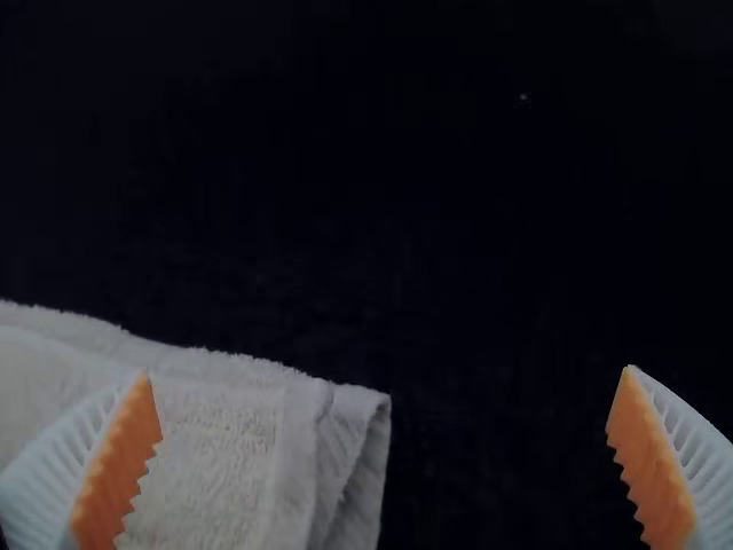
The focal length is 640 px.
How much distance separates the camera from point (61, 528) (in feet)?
0.252

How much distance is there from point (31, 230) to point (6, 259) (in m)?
0.019

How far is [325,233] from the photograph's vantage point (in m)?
0.253

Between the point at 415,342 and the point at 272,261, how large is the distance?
0.064 meters

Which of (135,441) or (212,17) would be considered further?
(212,17)

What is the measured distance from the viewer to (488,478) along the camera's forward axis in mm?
193

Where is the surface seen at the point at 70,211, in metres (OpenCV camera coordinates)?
(-0.140, -0.035, 0.258)

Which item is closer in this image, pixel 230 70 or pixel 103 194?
pixel 103 194

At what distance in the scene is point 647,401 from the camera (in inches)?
4.22

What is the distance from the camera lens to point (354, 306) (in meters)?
0.232

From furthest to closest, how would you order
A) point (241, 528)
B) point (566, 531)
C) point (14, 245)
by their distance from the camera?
point (14, 245) > point (566, 531) > point (241, 528)

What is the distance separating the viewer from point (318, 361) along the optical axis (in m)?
0.218

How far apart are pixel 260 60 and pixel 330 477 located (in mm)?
247

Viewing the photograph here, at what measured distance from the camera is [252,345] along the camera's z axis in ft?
0.724

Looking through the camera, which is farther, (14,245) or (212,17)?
(212,17)

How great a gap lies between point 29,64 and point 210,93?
16.0cm

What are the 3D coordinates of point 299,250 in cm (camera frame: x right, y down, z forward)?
(-2.9, -1.4, 24.7)

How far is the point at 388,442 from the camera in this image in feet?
0.633

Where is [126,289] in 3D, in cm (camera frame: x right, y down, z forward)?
(-9.8, 0.1, 23.4)

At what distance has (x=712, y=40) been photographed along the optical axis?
38.9cm

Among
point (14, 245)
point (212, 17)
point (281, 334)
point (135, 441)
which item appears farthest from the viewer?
point (212, 17)

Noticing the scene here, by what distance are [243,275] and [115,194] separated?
0.270 feet
